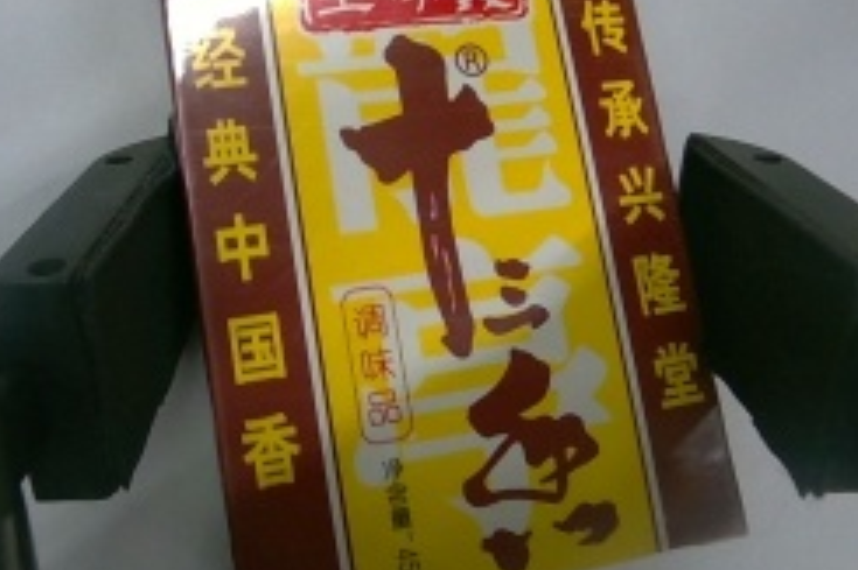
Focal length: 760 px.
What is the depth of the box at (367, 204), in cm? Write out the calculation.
True size ~ 5.2 cm
Edges: (193, 229), (668, 161)
Size in pixels = sqrt((668 - 193)**2 + (229 - 161)**2) = 480 px
Distance = focal length * true size / size in pixels = 760 * 5.2 / 480 = 8.2 cm
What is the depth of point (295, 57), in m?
0.081
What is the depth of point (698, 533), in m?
0.079
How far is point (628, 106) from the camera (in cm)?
8.6
